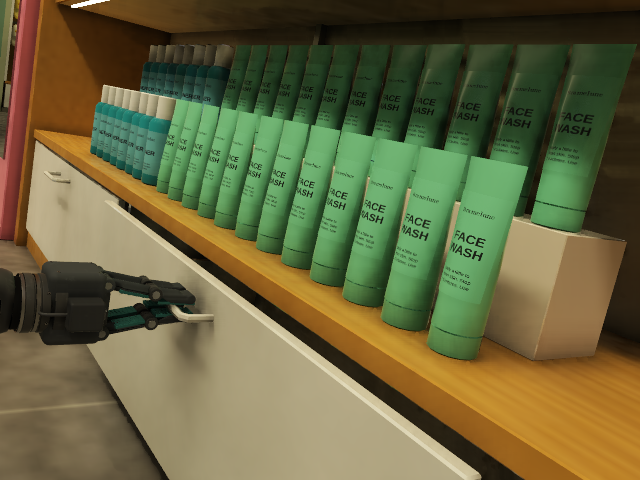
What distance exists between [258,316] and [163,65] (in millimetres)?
975

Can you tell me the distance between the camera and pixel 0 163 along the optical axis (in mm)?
2024

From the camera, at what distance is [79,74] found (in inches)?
74.44

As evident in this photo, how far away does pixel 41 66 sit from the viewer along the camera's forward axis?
1.828 metres

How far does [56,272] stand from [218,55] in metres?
0.684

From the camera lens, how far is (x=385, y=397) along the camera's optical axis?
952 millimetres

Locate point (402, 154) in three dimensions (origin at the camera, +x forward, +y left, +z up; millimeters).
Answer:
(608, -82, 85)

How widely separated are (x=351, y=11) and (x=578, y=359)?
0.735 meters

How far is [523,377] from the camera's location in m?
0.510

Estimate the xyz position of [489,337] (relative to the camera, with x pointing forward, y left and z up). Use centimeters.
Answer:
(59.9, -16.6, -9.5)

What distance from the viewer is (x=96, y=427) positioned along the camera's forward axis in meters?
0.992

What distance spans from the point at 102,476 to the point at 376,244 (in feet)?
1.825

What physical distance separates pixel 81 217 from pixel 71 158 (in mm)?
179

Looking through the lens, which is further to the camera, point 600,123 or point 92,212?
point 92,212

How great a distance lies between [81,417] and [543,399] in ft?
2.636

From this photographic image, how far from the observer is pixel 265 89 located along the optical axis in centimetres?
102.7

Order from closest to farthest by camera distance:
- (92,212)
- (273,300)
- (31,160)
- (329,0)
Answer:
1. (273,300)
2. (329,0)
3. (92,212)
4. (31,160)

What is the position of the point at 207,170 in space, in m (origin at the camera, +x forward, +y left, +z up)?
(0.945, 0.174, 0.107)

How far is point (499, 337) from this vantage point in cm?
58.9

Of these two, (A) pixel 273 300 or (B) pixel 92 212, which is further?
(B) pixel 92 212

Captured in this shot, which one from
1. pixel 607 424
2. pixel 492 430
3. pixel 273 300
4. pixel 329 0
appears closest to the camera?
pixel 492 430

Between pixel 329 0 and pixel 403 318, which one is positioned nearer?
pixel 403 318

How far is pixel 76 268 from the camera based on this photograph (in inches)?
26.12
